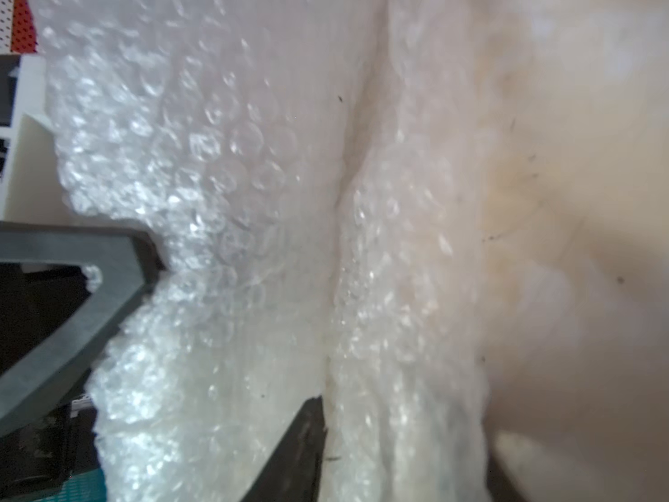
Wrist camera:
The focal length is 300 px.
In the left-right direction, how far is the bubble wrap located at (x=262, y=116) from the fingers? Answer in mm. For the bubble wrap located at (x=262, y=116): 33 millimetres left.
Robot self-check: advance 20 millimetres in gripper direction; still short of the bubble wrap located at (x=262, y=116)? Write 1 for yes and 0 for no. 1
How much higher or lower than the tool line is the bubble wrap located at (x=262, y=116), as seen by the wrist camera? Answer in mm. It's 81 millimetres up.
